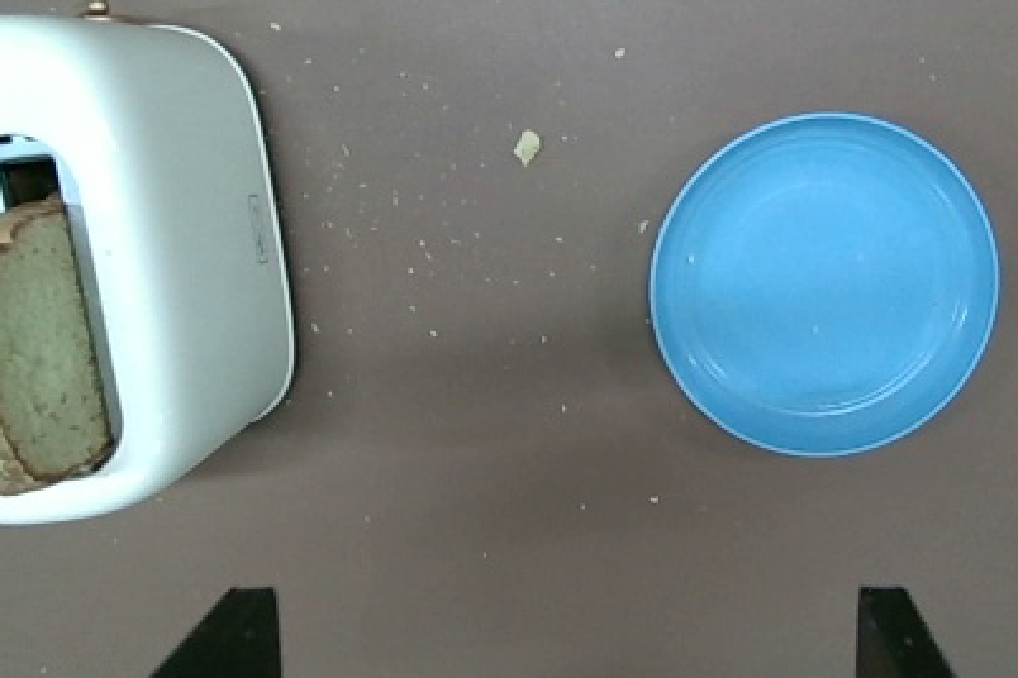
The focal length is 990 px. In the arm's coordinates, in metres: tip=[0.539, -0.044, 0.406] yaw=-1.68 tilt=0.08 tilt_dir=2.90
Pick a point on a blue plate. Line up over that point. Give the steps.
Blue plate: pixel (826, 284)
Spot straight below the gripper: (623, 226)
Gap right in the picture ~ 0.117 m
Gap up in the picture ~ -0.034 m
Picture right, in the arm's axes = (cos(yaw), sin(yaw)) = (cos(-1.68), sin(-1.68)) = (-0.109, -0.994)
Picture up, in the arm's axes = (-sin(yaw), cos(yaw)) = (0.994, -0.109)
Move = gap right * picture right + gap up * picture up = 0.117 * (-0.109, -0.994) + (-0.034) * (0.994, -0.109) = (-0.047, -0.113) m
New position = tip + move = (0.539, -0.044) + (-0.047, -0.113) = (0.492, -0.157) m
Distance to move = sqrt((-0.047)**2 + (-0.113)**2) = 0.122 m
Lined up before the move (within 0.02 m)? 0.122 >= 0.02, so no
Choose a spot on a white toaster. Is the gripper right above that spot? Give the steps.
White toaster: pixel (173, 256)
Spot straight below the gripper: (623, 226)
Gap right in the picture ~ -0.197 m
Gap up in the picture ~ 0.012 m (as if seen from straight overhead; perspective puts the point's pixel below the landing spot)
Picture right, in the arm's axes = (cos(yaw), sin(yaw)) = (cos(-1.68), sin(-1.68)) = (-0.109, -0.994)
Picture up, in the arm's axes = (-sin(yaw), cos(yaw)) = (0.994, -0.109)
Move = gap right * picture right + gap up * picture up = -0.197 * (-0.109, -0.994) + 0.012 * (0.994, -0.109) = (0.033, 0.195) m
New position = tip + move = (0.539, -0.044) + (0.033, 0.195) = (0.572, 0.151) m
Distance to move = sqrt(0.033**2 + 0.195**2) = 0.198 m
Lined up (within 0.02 m)? 0.198 >= 0.02, so no
